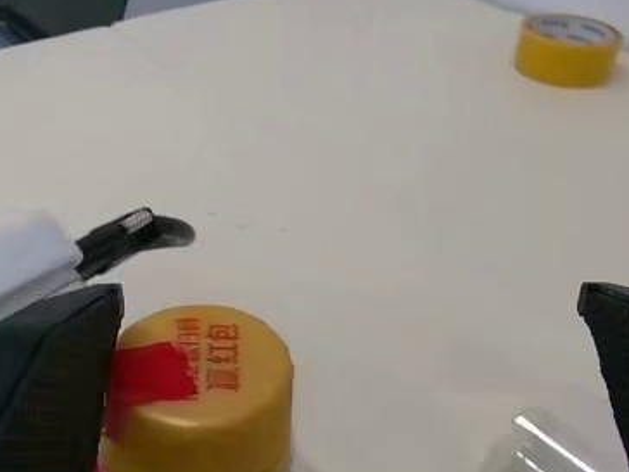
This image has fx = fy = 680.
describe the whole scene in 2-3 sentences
The camera looks across a pale, mostly empty tabletop, with dark gripper fingers at the left and right edges. A gold cap with red lettering and a red patch sits at the lower left, near a white item with a black end. A roll of tape is at the far upper right, and a clear, shiny object is partly visible at the lower right.

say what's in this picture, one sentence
A gripper's view of a pale tabletop with a gold cap marked with red characters, a roll of tape, a clear shiny object and a black-and-white item on it.

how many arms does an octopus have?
An octopus has eight arms.

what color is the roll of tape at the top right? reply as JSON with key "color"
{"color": "yellow"}

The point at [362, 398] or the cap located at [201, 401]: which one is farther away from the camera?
The point at [362, 398]

